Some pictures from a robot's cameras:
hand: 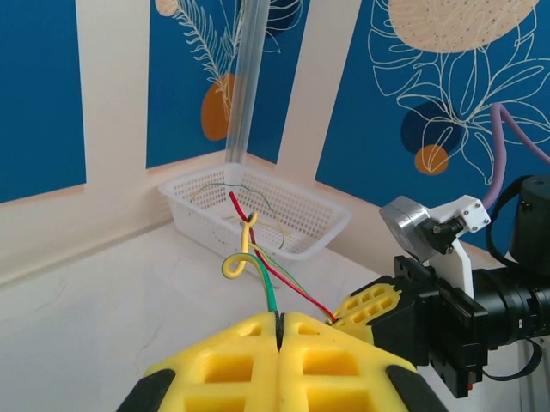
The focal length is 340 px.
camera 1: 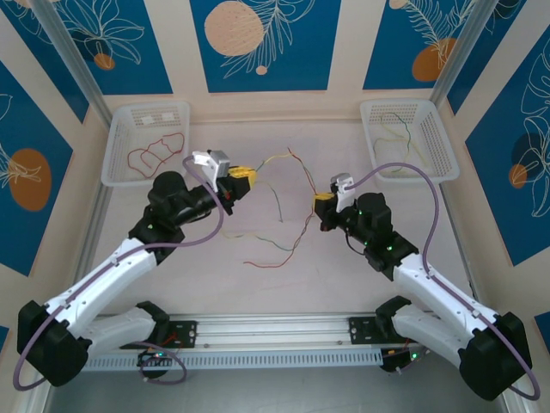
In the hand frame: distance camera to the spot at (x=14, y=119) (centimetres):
45.6
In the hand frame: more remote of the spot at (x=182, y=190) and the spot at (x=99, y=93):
spot at (x=182, y=190)
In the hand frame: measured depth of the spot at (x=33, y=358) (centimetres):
42.0
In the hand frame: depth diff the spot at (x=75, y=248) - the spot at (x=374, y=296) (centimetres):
33.9
